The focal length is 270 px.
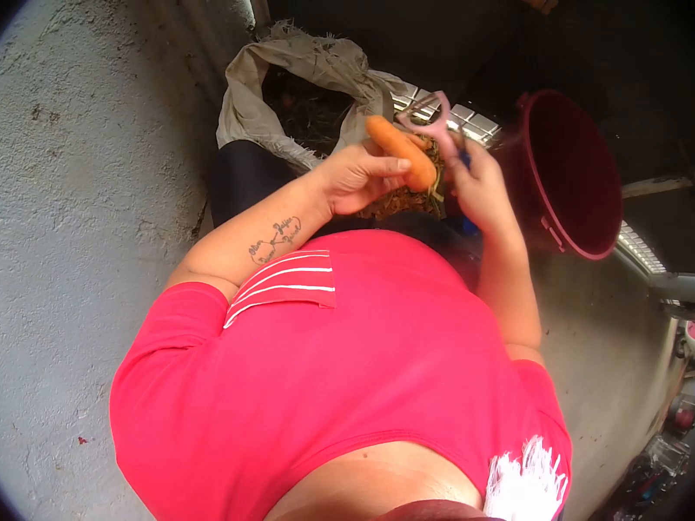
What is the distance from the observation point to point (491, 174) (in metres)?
0.27

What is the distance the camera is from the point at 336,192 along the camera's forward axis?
0.30 meters

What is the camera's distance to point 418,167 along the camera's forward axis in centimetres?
27.1

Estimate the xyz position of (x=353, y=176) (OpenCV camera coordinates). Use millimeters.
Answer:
(6, -91, 279)

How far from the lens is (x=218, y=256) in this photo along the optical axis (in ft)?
1.00

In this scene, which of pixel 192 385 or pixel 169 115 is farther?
pixel 169 115

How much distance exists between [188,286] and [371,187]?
24.8 cm

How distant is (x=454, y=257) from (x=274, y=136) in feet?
1.49

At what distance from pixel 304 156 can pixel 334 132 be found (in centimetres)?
20.6

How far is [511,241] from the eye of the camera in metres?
0.27

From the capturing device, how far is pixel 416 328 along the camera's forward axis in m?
0.22

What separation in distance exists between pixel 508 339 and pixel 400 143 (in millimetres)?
283

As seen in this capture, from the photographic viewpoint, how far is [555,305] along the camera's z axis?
980 millimetres

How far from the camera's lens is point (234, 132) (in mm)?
544

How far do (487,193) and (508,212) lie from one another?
36 millimetres

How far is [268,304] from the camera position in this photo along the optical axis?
0.21 metres

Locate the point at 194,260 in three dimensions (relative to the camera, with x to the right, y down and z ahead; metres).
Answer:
(-0.199, 0.000, 0.308)

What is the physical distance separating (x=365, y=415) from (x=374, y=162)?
239mm

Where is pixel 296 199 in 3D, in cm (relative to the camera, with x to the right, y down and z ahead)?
(-5.9, -7.1, 30.1)
